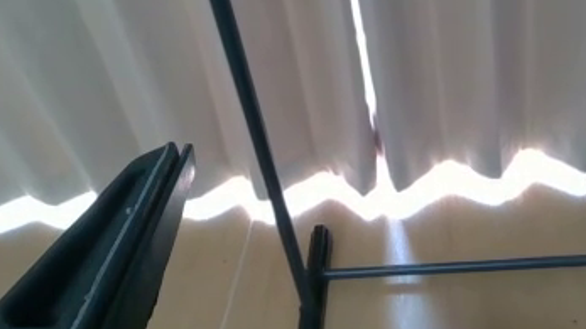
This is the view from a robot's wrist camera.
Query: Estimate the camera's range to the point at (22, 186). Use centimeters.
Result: Estimated at 123.1 cm.
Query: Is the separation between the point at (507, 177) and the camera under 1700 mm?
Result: Yep.
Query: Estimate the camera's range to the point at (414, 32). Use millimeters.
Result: Maybe 896 mm.
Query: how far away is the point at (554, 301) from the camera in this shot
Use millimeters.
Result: 823 mm or so.
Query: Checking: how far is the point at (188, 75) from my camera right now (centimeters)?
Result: Estimated at 101.2 cm.
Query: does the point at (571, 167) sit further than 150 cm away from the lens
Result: Nope.
